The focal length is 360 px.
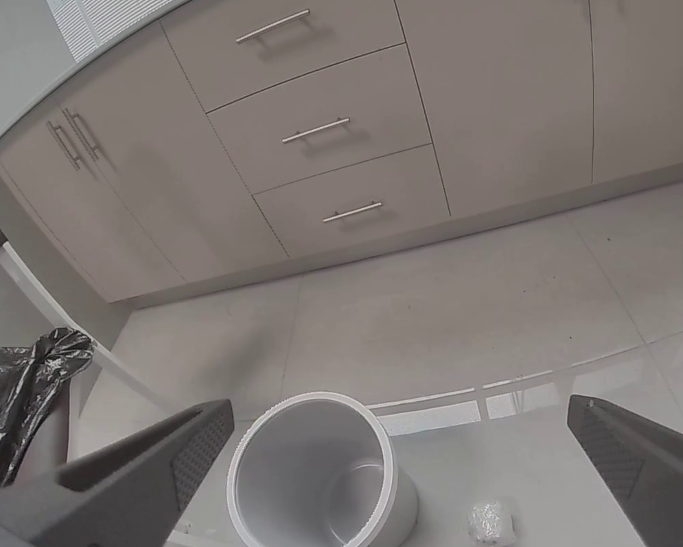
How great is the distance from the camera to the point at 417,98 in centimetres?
64.7

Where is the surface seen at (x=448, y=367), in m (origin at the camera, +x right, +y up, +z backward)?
(0.220, -0.202, -0.719)

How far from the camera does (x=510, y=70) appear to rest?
57.9 cm

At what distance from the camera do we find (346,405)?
0.48 meters

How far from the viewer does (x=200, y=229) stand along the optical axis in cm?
94.6

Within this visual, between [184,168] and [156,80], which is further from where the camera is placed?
[184,168]

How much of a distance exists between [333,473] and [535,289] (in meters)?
0.58

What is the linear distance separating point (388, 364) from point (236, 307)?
1.834 ft

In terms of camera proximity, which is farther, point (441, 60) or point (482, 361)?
point (482, 361)

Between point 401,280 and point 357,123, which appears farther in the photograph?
point 401,280

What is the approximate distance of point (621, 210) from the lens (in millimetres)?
783

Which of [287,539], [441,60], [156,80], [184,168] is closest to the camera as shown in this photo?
[287,539]

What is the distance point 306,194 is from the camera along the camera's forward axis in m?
0.84

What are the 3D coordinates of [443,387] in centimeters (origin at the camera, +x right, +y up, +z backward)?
(20.1, -23.5, -69.3)

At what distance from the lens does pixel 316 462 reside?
0.59 meters

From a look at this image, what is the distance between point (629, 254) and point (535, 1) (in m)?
0.62

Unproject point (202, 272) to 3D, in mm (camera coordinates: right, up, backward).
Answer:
(-426, -2, -1069)

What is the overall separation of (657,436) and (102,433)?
1264 mm

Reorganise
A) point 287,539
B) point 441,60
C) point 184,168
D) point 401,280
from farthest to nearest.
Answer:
point 401,280 → point 184,168 → point 441,60 → point 287,539

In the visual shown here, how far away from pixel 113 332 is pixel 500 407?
4.265ft

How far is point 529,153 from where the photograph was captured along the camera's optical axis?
2.301 feet

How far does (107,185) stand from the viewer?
86.4 centimetres

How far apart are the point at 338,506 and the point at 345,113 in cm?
75.7
